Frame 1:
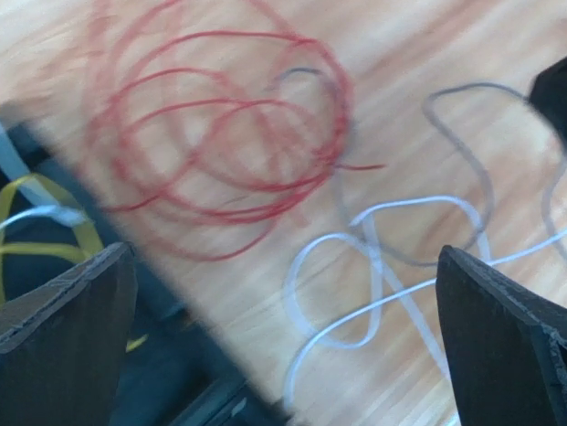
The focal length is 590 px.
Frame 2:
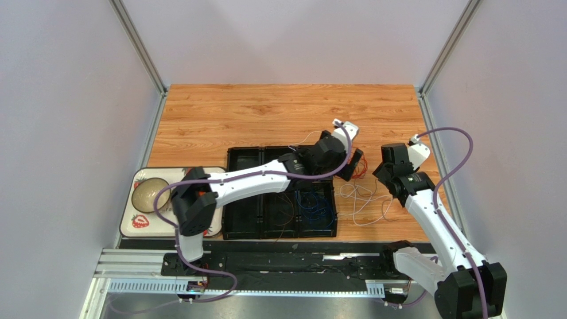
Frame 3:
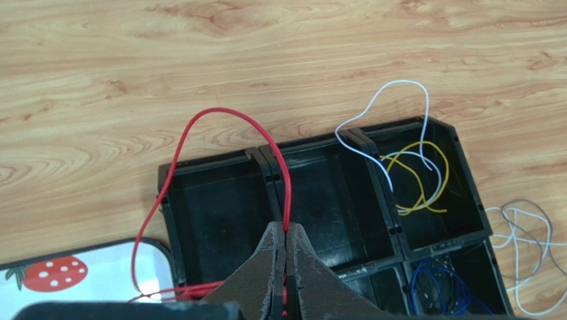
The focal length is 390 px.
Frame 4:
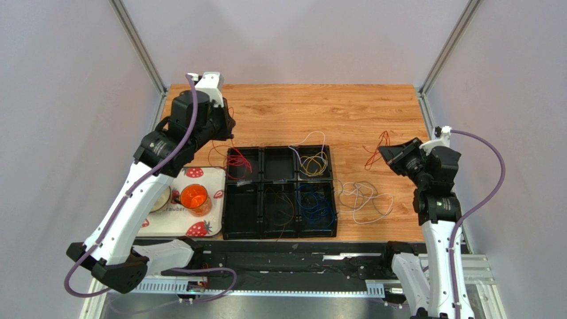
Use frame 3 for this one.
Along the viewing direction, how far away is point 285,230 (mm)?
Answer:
135 millimetres
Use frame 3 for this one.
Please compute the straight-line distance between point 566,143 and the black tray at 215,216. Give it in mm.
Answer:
559 millimetres
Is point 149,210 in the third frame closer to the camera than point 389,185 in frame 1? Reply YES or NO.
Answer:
NO
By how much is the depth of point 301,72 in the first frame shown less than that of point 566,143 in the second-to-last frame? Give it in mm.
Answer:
263 millimetres
